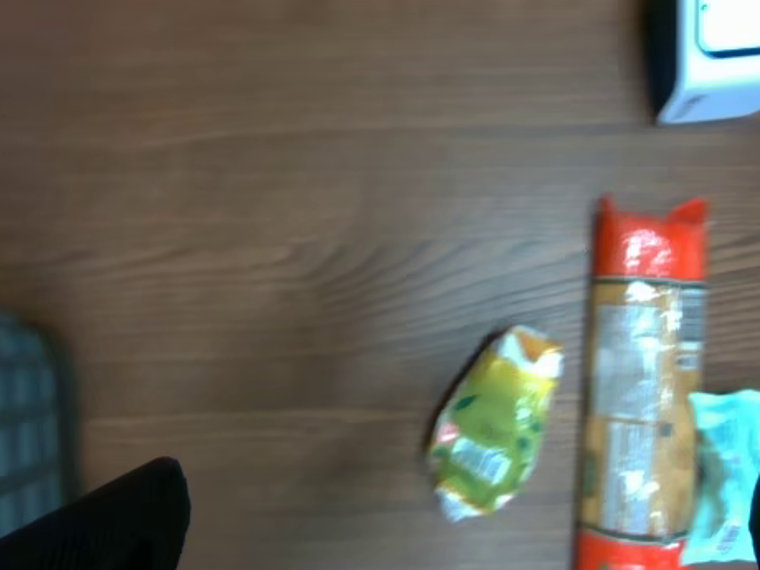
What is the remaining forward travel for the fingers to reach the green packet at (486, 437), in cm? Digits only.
22

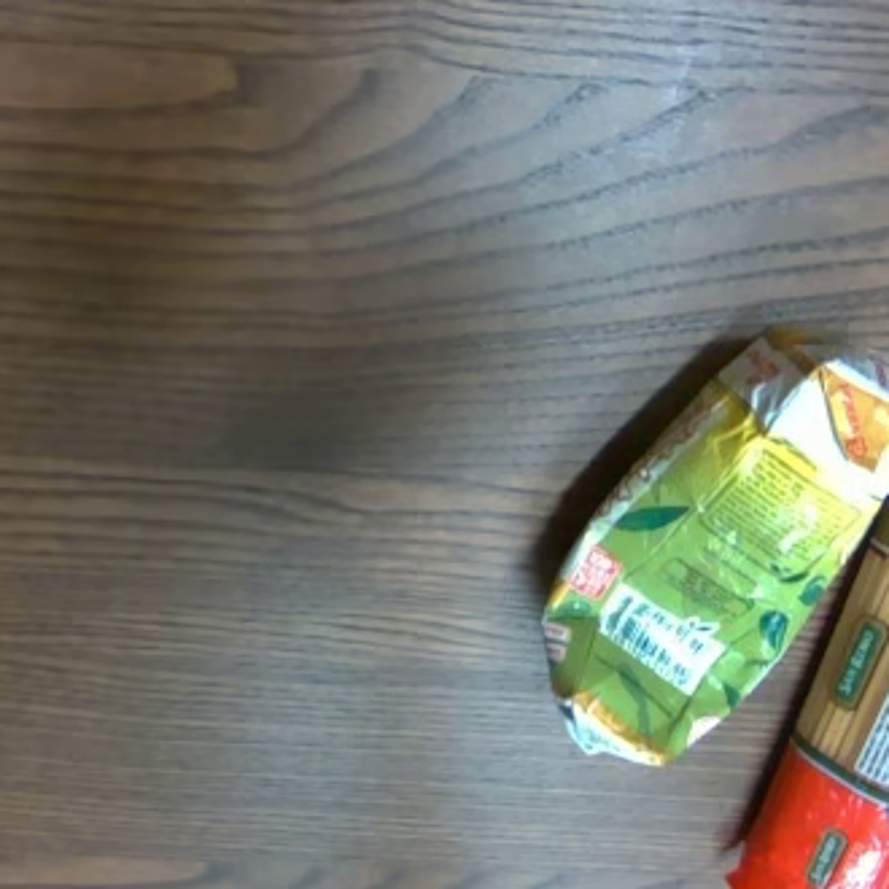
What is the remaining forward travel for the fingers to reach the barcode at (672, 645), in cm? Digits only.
14

